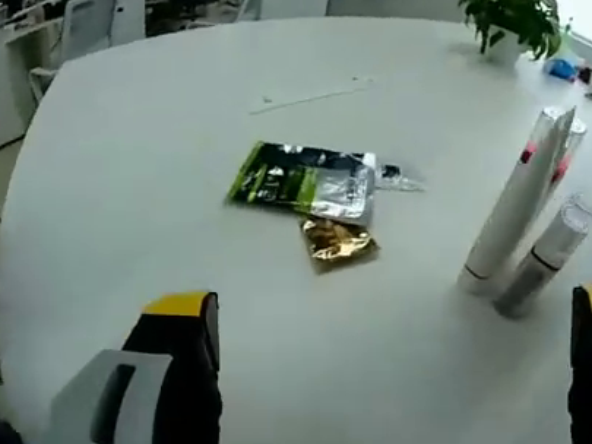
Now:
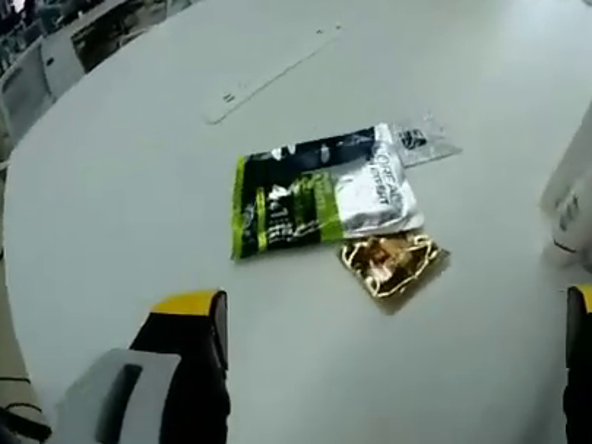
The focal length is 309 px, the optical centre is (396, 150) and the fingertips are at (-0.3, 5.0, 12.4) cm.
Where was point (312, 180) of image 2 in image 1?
[305, 172]
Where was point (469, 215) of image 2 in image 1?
[410, 233]
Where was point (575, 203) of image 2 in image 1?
[483, 235]
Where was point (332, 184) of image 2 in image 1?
[317, 179]
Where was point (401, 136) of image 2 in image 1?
[382, 167]
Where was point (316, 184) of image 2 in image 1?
[306, 175]
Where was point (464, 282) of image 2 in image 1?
[384, 274]
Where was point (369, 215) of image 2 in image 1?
[334, 206]
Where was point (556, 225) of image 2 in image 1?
[470, 250]
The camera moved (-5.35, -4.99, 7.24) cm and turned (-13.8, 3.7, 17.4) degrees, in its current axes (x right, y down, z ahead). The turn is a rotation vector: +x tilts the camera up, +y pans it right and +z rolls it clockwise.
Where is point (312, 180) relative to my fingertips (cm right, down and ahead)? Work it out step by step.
Match in image 1: (305, 172)
Lens distortion: small
Without the rotation = (305, 172) rotated by (13.8, -3.7, -17.4) degrees = (283, 128)
Shift in y = 128 - 180 = -52 px
Pixels from centre = 128 - 150 = -22 px
Depth = (focal length * move down - pixels from centre * move ahead) / shift = (309 * (-4.99) - (-22) * 7.24) / (-52) = (-1541.91 - (-159.28)) / (-52) = -1382.63 / (-52) = 26.6 cm
Right of the camera: about -7.4 cm
Down from the camera: about 2.6 cm
From the fingertips = (right, down, depth) - fingertips = (-7.4, 2.6, 26.6) - (-0.3, 5.0, 12.4) = (-7.1, -2.4, 14.2) cm
Would the fingertips close on that exact spot? no
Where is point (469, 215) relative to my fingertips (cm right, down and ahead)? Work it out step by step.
Match in image 1: (410, 233)
Lens distortion: small
Without the rotation = (410, 233) rotated by (13.8, -3.7, -17.4) degrees = (402, 153)
Shift in x = 402 - 469 = -67 px
Pixels from centre = 402 - 396 = 6 px
Depth = (focal length * move right - pixels from centre * move ahead) / shift = (309 * (-5.35) - 6 * 7.24) / (-67) = (-1653.15 - 43.44) / (-67) = -1696.59 / (-67) = 25.3 cm
Right of the camera: about 6.2 cm
Down from the camera: about 5.4 cm
From the fingertips = (right, down, depth) - fingertips = (6.2, 5.4, 25.3) - (-0.3, 5.0, 12.4) = (6.5, 0.4, 12.9) cm
Would the fingertips close on that exact spot? no
